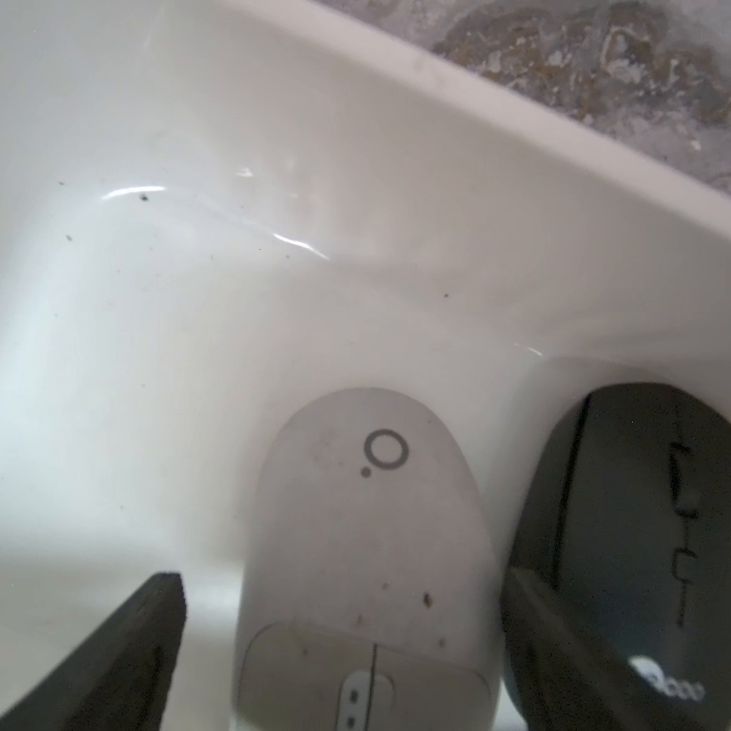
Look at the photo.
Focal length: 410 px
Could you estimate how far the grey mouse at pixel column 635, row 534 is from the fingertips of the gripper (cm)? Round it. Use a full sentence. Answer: The grey mouse at pixel column 635, row 534 is located 8 cm from the end effector's fingertips.
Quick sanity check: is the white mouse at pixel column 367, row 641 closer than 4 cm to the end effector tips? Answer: yes
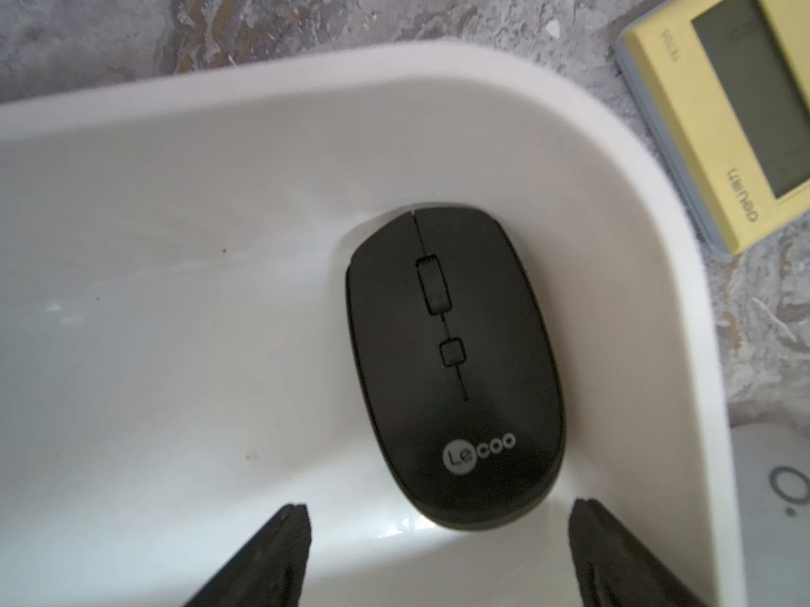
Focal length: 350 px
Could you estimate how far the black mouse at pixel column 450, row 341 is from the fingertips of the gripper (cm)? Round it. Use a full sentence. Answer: The black mouse at pixel column 450, row 341 is located 4 cm from the end effector's fingertips.
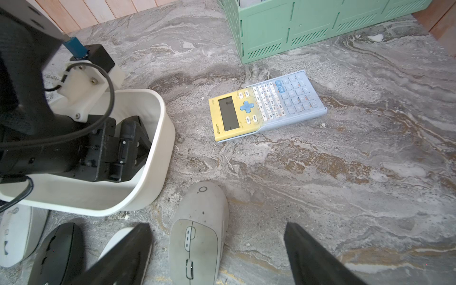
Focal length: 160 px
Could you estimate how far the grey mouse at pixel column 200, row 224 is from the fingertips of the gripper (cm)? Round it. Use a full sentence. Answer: The grey mouse at pixel column 200, row 224 is located 9 cm from the end effector's fingertips.
